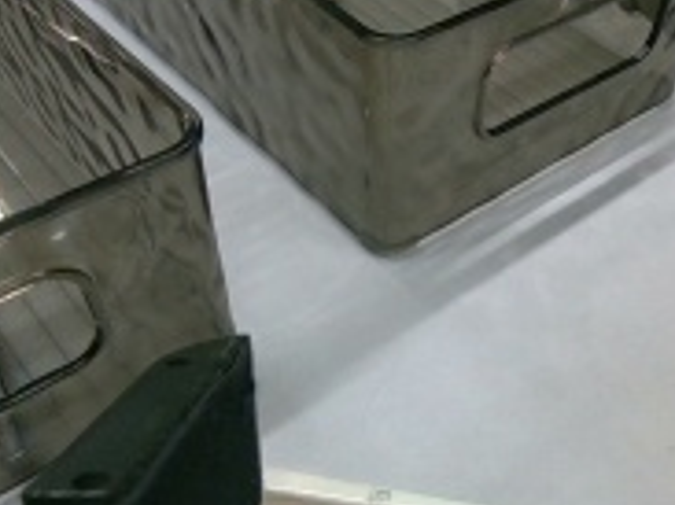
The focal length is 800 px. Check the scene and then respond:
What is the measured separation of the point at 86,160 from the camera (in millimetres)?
272

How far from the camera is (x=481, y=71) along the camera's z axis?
0.724 ft

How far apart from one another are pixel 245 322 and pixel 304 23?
84 millimetres

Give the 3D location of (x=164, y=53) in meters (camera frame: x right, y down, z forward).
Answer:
(-0.063, -0.074, 0.322)

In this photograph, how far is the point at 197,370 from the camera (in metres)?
0.093

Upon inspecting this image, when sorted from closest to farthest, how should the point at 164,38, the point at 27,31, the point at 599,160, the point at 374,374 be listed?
1. the point at 374,374
2. the point at 27,31
3. the point at 599,160
4. the point at 164,38

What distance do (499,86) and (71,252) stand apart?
0.188 metres

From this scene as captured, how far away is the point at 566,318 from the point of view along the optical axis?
232mm

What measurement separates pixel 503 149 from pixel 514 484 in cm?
10.7

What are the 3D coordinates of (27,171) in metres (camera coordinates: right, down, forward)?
(-0.098, -0.025, 0.282)

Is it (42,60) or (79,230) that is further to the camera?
(42,60)

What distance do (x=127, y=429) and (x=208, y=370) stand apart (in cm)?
1.4

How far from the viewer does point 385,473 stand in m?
0.200

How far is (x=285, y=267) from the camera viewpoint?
0.252 m

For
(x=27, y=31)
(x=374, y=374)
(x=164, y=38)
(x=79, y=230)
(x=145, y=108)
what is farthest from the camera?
(x=164, y=38)

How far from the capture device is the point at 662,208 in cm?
26.4

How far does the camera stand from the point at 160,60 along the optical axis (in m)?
0.327

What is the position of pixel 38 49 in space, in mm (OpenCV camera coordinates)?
(-83, -57, 250)

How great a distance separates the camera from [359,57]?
0.206 meters

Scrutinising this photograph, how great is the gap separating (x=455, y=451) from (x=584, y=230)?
96 millimetres

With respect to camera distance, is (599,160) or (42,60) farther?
(599,160)

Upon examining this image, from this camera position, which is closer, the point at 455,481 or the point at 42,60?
the point at 455,481

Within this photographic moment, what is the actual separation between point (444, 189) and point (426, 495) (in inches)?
3.77
